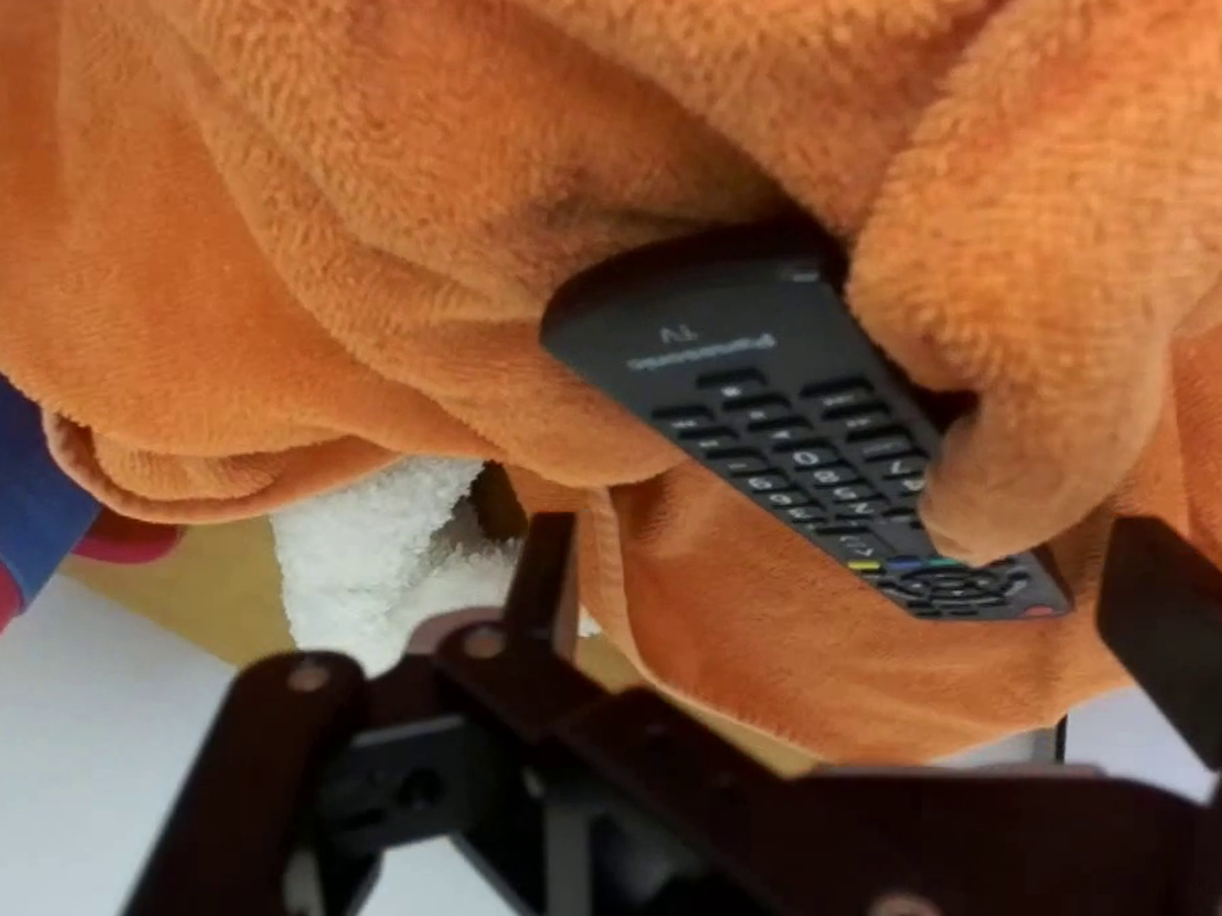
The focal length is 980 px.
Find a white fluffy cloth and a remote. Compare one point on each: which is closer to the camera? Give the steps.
White fluffy cloth: at (372, 557), depth: about 28.9 cm
Remote: at (773, 416), depth: about 16.9 cm
Comparison: 16.9 < 28.9
Closer to the camera: remote
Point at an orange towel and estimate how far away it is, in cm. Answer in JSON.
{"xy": [325, 212], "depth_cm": 15.8}
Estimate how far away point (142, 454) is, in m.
0.24
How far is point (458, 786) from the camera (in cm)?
11.6
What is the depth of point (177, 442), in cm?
22.5
